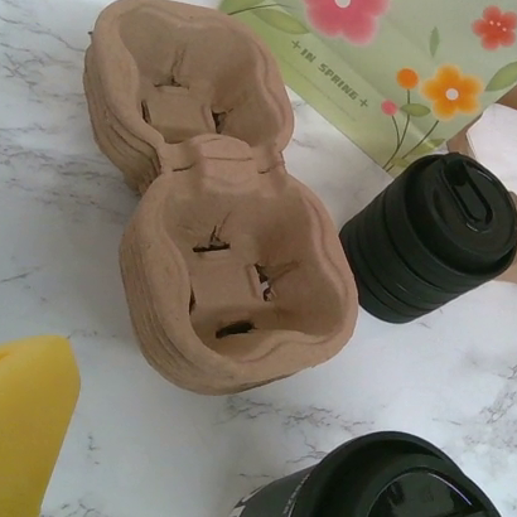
Query: Which appears later when sweeping across the photo from left to right, the brown pulp cup carrier or the black lid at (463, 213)? Format: JSON
Result: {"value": "the black lid"}
Query: Scanning the photo from top to bottom, which of the brown pulp cup carrier or the black lid would you reach first? Format: JSON
Result: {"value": "the black lid"}
Query: If the flowered green paper bag at (401, 19) were slid sideways to the farther side edge of the photo, which edge would it reach, right or left? Format: JSON
Result: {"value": "left"}
Query: Approaching the black lid to sweep it over to the brown pulp cup carrier: come at it from the right or left, in camera terms? Format: JSON
Result: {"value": "right"}
